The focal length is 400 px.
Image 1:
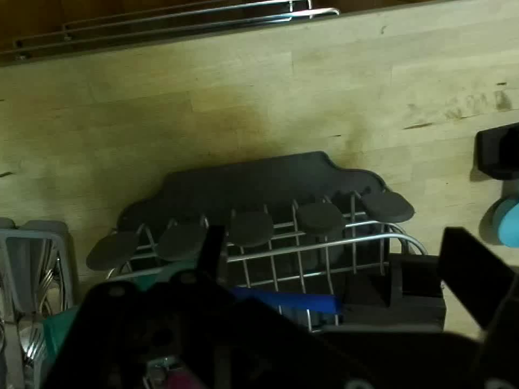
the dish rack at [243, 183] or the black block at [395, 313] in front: black block
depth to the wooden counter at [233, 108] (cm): 41
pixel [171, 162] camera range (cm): 43
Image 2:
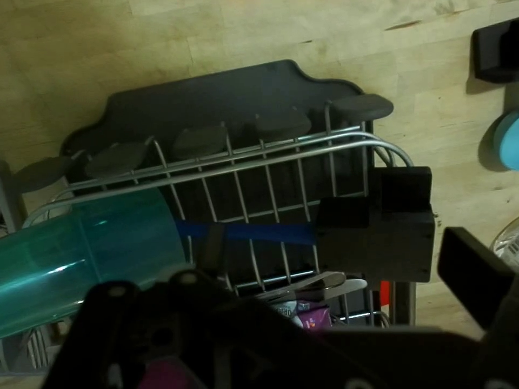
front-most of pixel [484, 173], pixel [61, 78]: pixel [61, 78]
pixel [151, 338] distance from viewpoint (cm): 11
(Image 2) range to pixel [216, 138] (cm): 29
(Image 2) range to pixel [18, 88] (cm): 37
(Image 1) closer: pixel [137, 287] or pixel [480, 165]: pixel [137, 287]
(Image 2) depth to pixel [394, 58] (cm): 38
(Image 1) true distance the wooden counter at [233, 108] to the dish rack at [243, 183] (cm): 8
